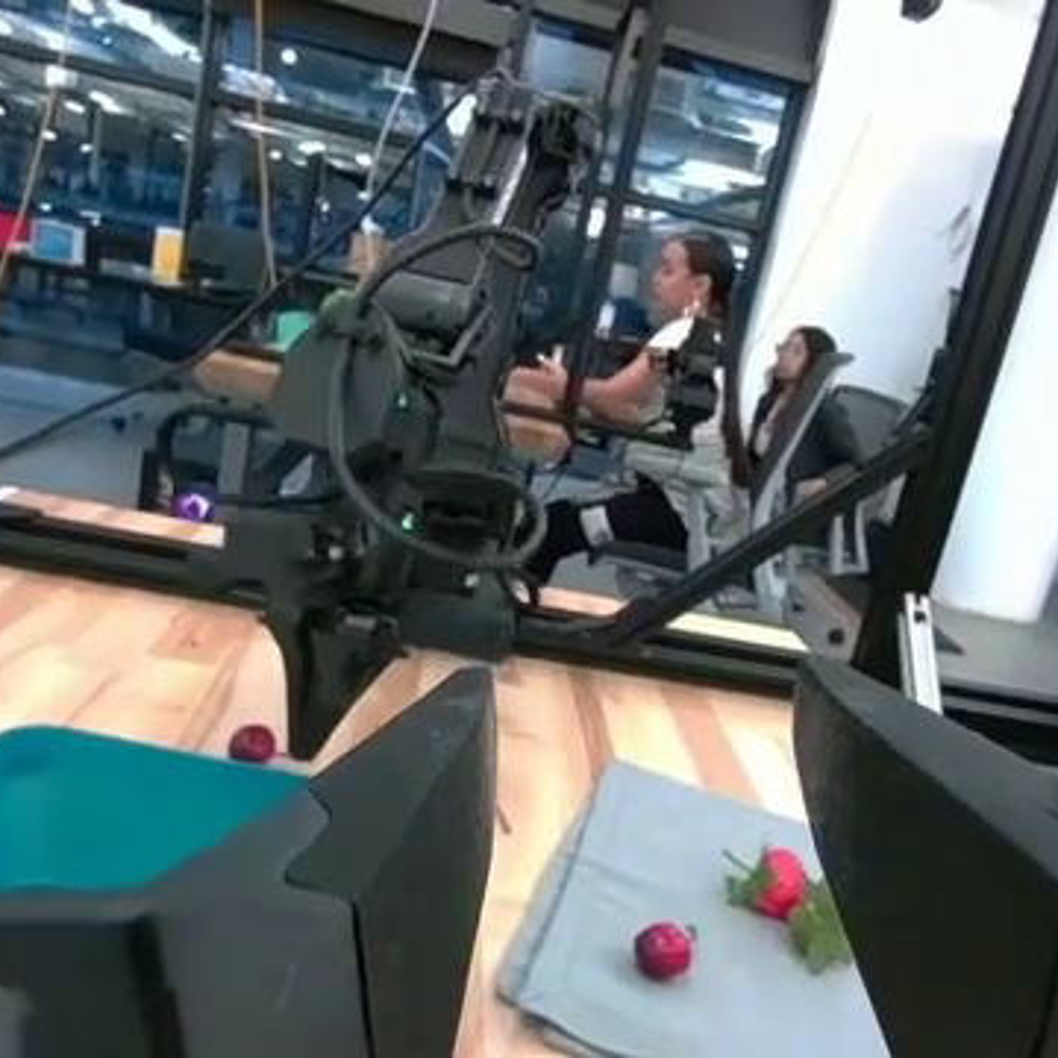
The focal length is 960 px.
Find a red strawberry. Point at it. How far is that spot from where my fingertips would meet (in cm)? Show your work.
Where the fingertips would meet: at (641, 704), depth: about 11.0 cm
Red strawberry: at (768, 886), depth: about 47.3 cm
Forward = object depth - fingertip depth = 47.3 - 11.0 = 36.3 cm
Right of the fingertips: about 9.7 cm
Down from the fingertips: about 15.4 cm
Distance = sqrt(forward^2 + right^2 + down^2) = sqrt(36.3^2 + 9.7^2 + 15.4^2) = 40.6 cm
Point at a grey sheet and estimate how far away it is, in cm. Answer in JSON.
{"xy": [639, 868], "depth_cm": 48.8}
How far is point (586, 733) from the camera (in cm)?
64.1
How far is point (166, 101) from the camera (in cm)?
390.5
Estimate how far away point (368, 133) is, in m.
4.097
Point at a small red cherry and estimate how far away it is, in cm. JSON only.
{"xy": [245, 739], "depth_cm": 50.7}
